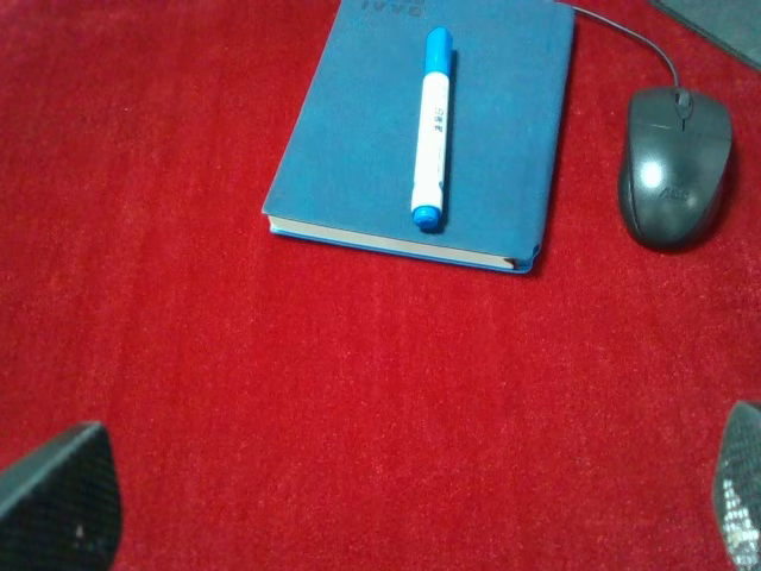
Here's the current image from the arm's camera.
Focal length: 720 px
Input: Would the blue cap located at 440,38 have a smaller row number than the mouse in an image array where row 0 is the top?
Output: yes
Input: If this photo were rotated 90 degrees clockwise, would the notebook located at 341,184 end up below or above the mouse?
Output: above
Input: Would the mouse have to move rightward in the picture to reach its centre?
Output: no
